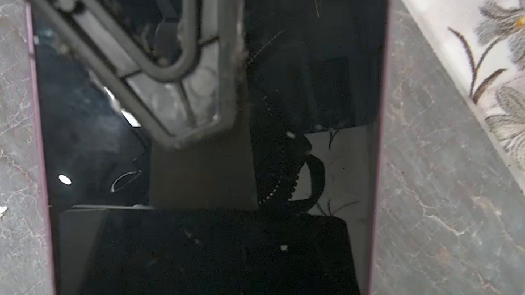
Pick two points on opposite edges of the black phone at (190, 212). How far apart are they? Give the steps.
True span ≈ 7.4 cm
Opposite edges: (48, 212), (373, 212)
Span in the image = 373 - 48 = 325 px
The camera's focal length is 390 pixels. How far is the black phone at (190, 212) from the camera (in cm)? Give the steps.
Distance = focal length · true span / span in the image = 390 · 7.4 / 325 = 8.9 cm
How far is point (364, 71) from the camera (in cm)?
8.4
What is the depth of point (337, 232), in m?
0.089
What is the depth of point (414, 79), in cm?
44.7
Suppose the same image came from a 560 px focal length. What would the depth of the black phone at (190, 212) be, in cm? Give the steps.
Distance = focal length · true span / span in the image = 560 · 7.4 / 325 = 12.8 cm
